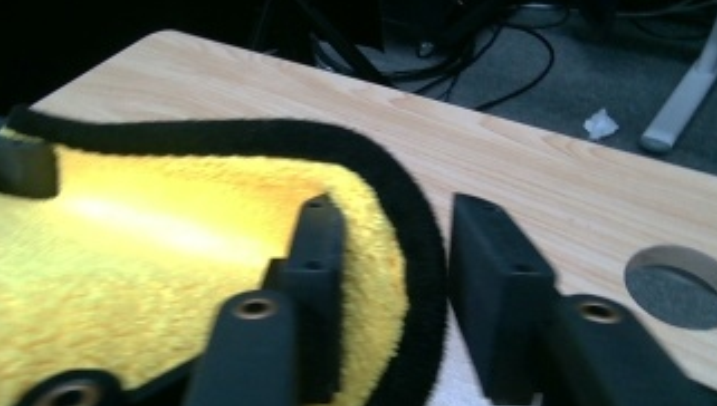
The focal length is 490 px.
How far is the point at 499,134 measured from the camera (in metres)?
0.33

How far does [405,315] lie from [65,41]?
3.899 ft

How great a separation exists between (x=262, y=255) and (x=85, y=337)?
0.04m

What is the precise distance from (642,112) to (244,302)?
4.733ft

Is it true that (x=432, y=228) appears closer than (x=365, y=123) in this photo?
Yes

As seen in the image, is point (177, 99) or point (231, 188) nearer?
point (231, 188)

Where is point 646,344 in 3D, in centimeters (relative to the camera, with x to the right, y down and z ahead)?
(3.6, 1.8, 6.0)

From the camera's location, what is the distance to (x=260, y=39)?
4.570 feet

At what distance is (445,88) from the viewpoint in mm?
1491

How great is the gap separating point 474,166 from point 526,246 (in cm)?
24.4

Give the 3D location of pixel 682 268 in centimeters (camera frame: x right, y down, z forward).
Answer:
(16.2, 3.3, 24.1)

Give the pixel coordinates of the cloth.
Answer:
(110,275)

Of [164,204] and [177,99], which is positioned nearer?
[164,204]

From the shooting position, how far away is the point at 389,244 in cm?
9.7

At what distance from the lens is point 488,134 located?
336 mm

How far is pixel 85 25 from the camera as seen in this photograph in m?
1.05

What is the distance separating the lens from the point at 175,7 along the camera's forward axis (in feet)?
3.92

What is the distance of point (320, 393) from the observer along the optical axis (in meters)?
0.07
